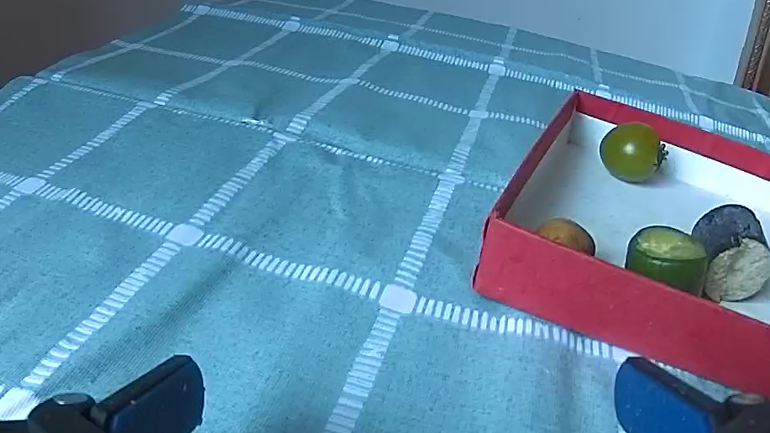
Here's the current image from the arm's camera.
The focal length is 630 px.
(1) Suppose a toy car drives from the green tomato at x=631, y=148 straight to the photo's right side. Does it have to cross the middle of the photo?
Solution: no
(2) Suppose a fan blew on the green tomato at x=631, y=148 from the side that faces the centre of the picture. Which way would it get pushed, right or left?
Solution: right
